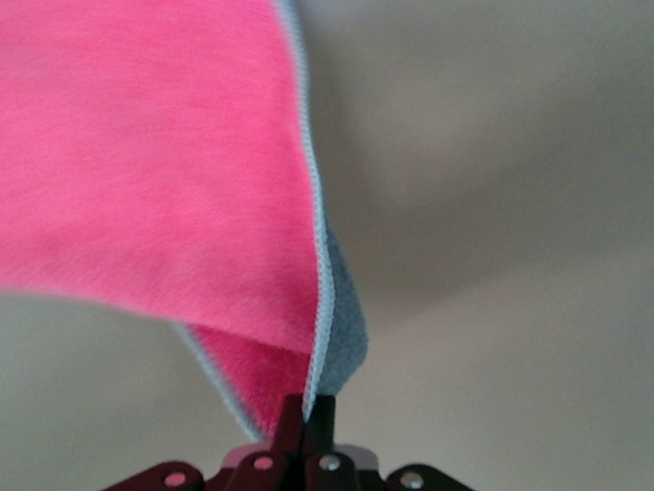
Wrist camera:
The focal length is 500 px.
Input: So how far away from us is the spot at pixel column 516, row 367 in this picture?
Output: 10 inches.
Input: So how far away from us is the spot at pixel column 615, row 372 in this picture?
Output: 10 inches.
Input: So how far away from us is the spot at pixel column 456, row 209 in this picture?
Output: 9 inches.
Input: So how far away from us is the spot at pixel column 472, row 191 in this picture?
Output: 9 inches.
Input: So how far away from us is the spot at pixel column 573, row 126 in this picture?
Output: 8 inches.
Input: So how far away from us is the spot at pixel column 145, row 381 in this picture?
Output: 10 inches.
Input: What's the depth of the spot at pixel column 508, row 27 in this frame?
Output: 8 inches.
Input: What distance separates the spot at pixel column 615, row 372 from the spot at pixel column 573, row 126?
Output: 5 inches.
